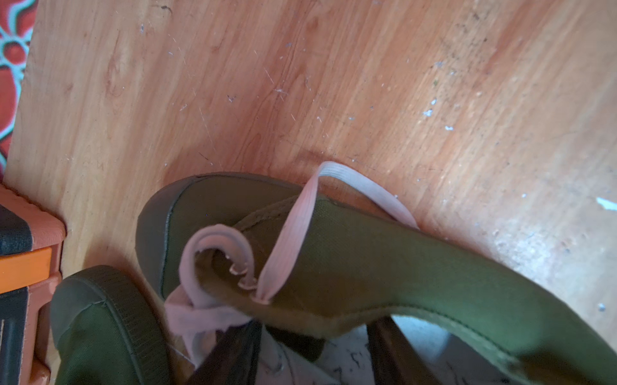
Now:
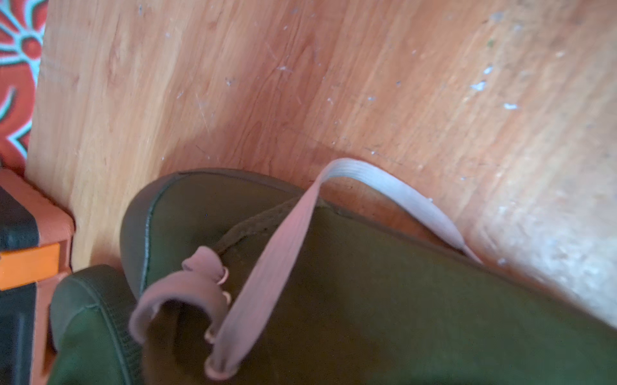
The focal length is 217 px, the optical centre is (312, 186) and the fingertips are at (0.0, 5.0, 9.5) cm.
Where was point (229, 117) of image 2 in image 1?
[231, 129]
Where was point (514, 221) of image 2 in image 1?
[453, 210]
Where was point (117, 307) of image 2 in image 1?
[122, 303]
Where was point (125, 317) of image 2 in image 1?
[131, 310]
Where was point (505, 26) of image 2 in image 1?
[444, 71]
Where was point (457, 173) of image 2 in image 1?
[414, 176]
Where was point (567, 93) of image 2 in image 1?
[483, 120]
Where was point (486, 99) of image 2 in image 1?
[433, 122]
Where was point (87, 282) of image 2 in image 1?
[91, 281]
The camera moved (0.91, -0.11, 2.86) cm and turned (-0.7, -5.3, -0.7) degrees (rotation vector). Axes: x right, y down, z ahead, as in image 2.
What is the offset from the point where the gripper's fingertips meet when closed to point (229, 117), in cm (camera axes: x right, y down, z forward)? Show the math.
Same point in image 1: (231, 129)
Lens distortion: small
With the camera's turn undone = (231, 129) rotated by (0.7, 5.3, 0.7) degrees = (254, 127)
Parallax in x = 254 − 229 = 25 px
Pixels from centre = 254 − 312 = -58 px
Depth = (focal length × move right − pixels from centre × move ahead) ÷ parallax = (217 × 0.91 − (-58) × 2.86) ÷ 25 = (197.47 − (-165.88)) ÷ 25 = 363.35 ÷ 25 = 14.5 cm
Right of the camera ≈ -5.5 cm
Down from the camera ≈ -4.3 cm
Offset = (right, down, depth) − fingertips = (-5.5, -4.3, 14.5) − (0.0, 5.0, 9.5) = (-5.5, -9.3, 5.0) cm
Is that point where the fingertips would close? no
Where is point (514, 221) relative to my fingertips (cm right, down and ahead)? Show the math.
Same point in image 1: (453, 210)
Lens distortion: small
With the camera's turn undone = (453, 210) rotated by (0.7, 5.3, 0.7) degrees = (483, 211)
Parallax in x = 483 − 514 = -31 px
Pixels from centre = 483 − 312 = 171 px
Depth = (focal length × move right − pixels from centre × move ahead) ÷ parallax = (217 × 0.91 − 171 × 2.86) ÷ (-31) = (197.47 − 489.06) ÷ (-31) = -291.59 ÷ (-31) = 9.4 cm
Right of the camera = (x − centre x) × depth ÷ focal length = (514 − 312) × 9.4 ÷ 217 = 8.8 cm
Down from the camera = (y − centre y) × depth ÷ focal length = (221 − 186) × 9.4 ÷ 217 = 1.5 cm
Offset = (right, down, depth) − fingertips = (8.8, 1.5, 9.4) − (0.0, 5.0, 9.5) = (8.8, -3.5, -0.1) cm
Is that point where the fingertips would close? no
